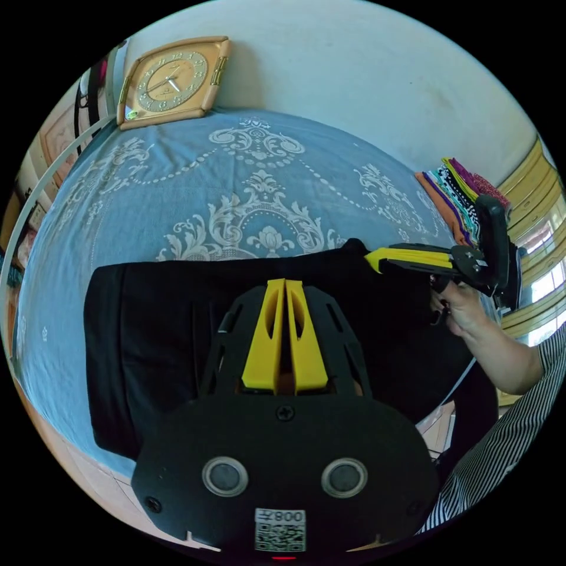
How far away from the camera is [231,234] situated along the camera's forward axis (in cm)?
38.1

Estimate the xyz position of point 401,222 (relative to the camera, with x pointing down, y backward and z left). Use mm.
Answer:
(-311, -635, -549)

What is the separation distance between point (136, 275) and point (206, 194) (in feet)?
1.007

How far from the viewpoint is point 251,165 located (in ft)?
1.602

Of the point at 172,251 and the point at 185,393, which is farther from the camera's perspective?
the point at 172,251

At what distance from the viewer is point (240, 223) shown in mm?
398

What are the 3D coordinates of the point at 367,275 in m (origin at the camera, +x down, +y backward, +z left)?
(-0.035, -0.400, -0.215)

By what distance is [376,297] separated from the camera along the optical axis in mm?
386

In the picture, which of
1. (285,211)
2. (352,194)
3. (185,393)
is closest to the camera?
(185,393)

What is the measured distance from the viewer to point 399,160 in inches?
42.40

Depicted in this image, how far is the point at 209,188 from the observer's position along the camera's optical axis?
0.410m

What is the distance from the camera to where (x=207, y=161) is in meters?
0.447

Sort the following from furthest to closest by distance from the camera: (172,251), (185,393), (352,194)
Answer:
(352,194) > (172,251) > (185,393)

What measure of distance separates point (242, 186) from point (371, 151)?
117.9 centimetres

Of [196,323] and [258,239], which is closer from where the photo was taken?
[196,323]

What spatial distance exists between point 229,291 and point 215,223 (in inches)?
8.22

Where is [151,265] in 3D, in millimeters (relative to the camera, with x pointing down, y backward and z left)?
(-41, -238, 239)

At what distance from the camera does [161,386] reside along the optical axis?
0.193 meters

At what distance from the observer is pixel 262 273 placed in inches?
12.51

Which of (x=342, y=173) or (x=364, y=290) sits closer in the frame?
(x=364, y=290)

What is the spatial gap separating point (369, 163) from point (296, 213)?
821 millimetres

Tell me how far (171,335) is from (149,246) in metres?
0.243

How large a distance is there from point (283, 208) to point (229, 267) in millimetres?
264
